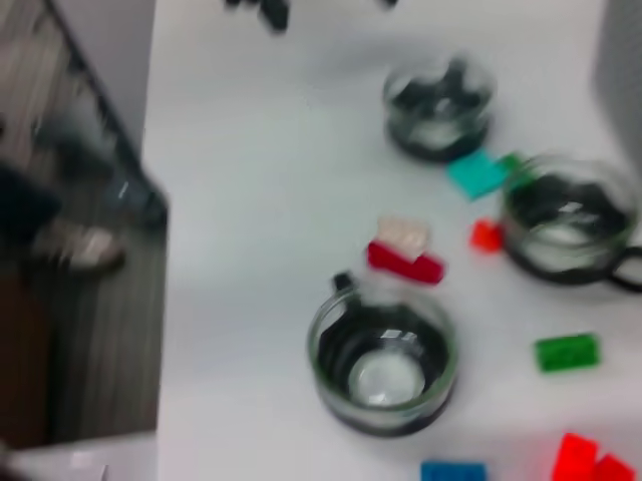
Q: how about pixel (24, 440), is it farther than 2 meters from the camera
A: nope
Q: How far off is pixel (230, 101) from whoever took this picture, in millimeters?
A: 515 millimeters
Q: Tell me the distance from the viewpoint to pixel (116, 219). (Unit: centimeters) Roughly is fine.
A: 160 centimeters
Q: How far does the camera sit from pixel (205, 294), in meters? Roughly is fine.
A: 0.40 meters
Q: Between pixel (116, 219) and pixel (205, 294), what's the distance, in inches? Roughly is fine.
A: 51 inches
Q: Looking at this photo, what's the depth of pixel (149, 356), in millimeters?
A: 1335 millimeters
